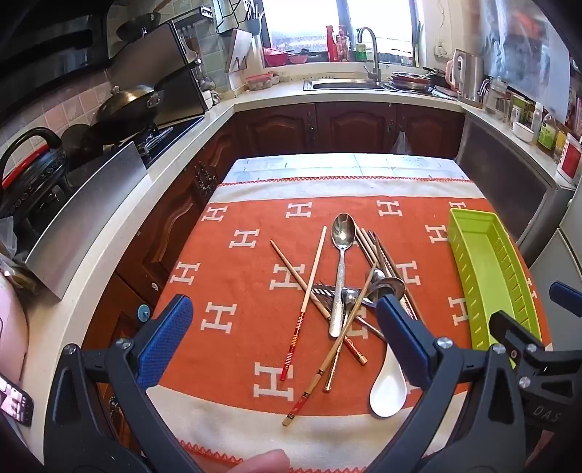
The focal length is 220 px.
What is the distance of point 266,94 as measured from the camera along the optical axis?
891mm

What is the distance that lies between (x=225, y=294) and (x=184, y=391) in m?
0.154

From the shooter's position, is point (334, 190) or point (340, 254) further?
point (334, 190)

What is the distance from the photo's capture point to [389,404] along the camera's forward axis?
16.0 cm

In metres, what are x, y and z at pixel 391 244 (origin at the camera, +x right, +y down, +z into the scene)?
(0.170, 0.025, 0.330)

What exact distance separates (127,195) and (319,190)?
1.331ft

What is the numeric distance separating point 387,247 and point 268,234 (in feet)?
0.654

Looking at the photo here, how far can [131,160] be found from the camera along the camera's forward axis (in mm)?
381

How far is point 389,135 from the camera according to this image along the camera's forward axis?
87.2cm

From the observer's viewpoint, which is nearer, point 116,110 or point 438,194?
point 438,194

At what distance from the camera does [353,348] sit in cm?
22.5

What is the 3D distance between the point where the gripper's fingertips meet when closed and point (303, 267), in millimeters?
196

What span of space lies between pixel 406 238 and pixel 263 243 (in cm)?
23.9

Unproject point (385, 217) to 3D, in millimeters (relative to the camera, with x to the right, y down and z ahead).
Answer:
(179, -20, 374)

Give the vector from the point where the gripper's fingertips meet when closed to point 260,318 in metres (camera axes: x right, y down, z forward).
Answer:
(-0.032, 0.082, 0.143)

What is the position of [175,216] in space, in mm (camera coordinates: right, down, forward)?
(-272, -30, 512)

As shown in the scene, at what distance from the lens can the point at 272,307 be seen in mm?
284

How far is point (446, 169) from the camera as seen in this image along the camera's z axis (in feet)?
1.572

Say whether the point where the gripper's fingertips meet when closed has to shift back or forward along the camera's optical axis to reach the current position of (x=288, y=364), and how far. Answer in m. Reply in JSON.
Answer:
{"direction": "forward", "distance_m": 0.090}

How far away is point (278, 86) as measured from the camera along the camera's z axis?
1.050 metres

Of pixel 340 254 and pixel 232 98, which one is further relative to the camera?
pixel 232 98

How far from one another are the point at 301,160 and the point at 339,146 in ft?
1.497

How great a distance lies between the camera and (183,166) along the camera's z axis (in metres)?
0.504

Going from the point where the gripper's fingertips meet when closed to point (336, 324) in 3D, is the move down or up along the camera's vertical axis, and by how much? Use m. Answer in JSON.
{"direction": "down", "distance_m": 0.081}

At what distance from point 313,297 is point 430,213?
0.932 feet

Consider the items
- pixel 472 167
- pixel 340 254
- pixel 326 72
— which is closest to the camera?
pixel 340 254

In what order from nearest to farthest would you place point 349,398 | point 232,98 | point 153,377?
1. point 153,377
2. point 349,398
3. point 232,98
